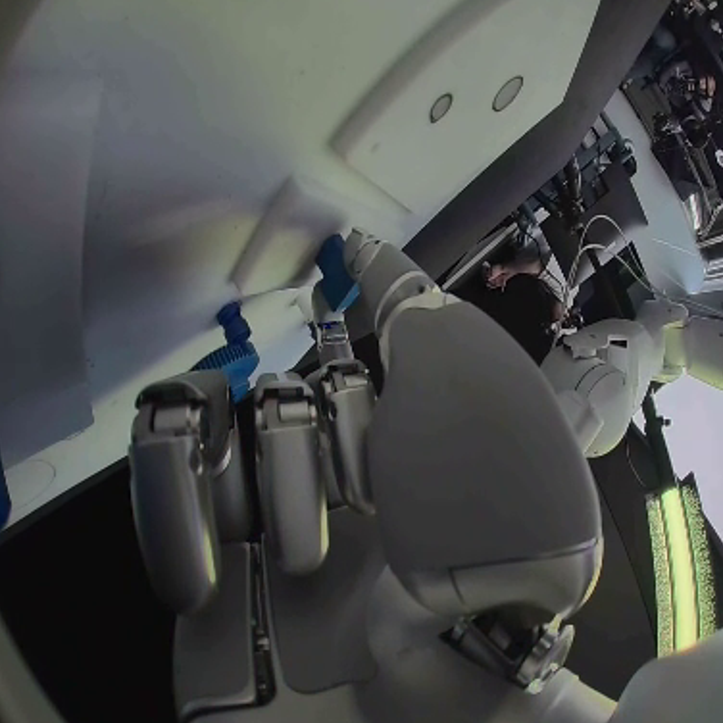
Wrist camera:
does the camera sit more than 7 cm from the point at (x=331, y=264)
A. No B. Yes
B
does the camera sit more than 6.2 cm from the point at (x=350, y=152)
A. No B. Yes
B
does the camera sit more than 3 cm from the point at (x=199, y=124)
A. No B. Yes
B
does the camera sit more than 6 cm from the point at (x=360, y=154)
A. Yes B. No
A
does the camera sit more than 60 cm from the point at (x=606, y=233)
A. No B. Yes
B
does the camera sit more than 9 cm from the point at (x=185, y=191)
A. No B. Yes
A
